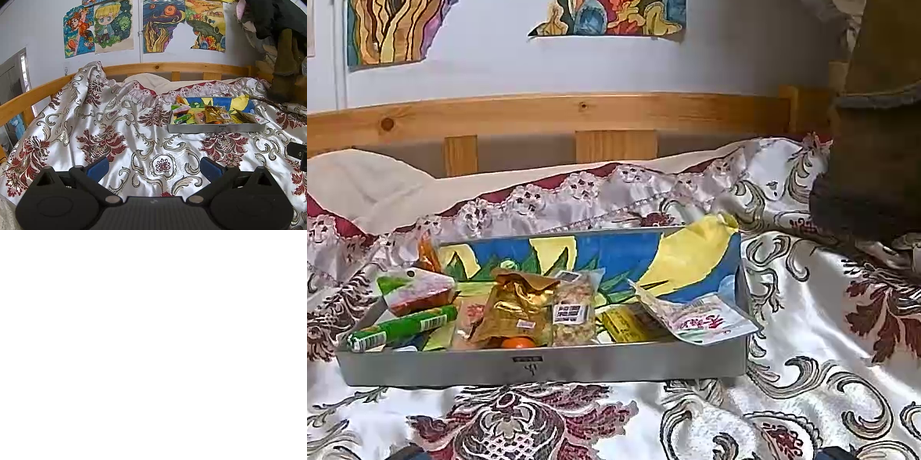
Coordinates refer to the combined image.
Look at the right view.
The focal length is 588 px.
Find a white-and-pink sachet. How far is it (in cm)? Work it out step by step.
Location: (698, 319)
Edge pixels: (652, 313), (753, 323)
Span in pixels = sqrt((753 - 652)**2 + (323 - 313)**2) = 101 px
Real span ~ 7.6 cm
Depth = focal length * real span / span in pixels = 588 * 7.6 / 101 = 44.2 cm
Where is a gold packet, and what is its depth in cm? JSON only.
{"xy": [516, 304], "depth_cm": 49.7}
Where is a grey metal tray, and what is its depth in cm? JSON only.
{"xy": [537, 370], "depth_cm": 44.9}
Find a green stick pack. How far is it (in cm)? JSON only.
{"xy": [398, 329], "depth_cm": 52.7}
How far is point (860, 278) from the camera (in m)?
0.474
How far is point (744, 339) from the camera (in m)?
0.423
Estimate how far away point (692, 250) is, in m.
0.627
